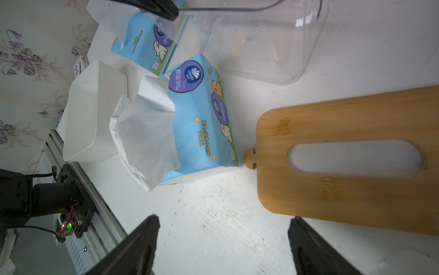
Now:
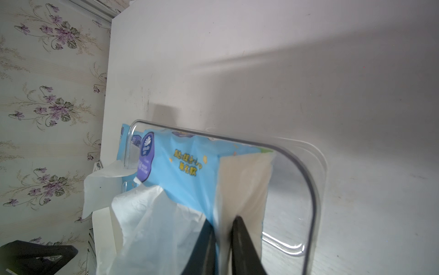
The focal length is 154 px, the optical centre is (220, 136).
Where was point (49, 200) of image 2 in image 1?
[15, 73]
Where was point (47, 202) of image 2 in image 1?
[11, 74]
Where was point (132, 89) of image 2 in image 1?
out of view
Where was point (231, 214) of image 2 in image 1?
moved
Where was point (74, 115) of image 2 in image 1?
out of view
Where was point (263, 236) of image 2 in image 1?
[260, 77]
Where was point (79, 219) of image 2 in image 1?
[43, 113]
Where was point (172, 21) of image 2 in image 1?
out of view
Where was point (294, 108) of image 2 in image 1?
out of view
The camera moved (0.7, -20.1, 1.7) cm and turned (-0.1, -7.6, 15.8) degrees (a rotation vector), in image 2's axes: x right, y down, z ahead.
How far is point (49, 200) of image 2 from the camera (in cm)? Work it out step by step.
Same point in image 1: (15, 73)
Lens distortion: small, but non-square pixels can throw off triangulation
Depth by eye ≈ 49.5 cm
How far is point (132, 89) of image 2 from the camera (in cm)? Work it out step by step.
Same point in image 1: out of view, so can't triangulate
Depth by eye ≈ 40.9 cm
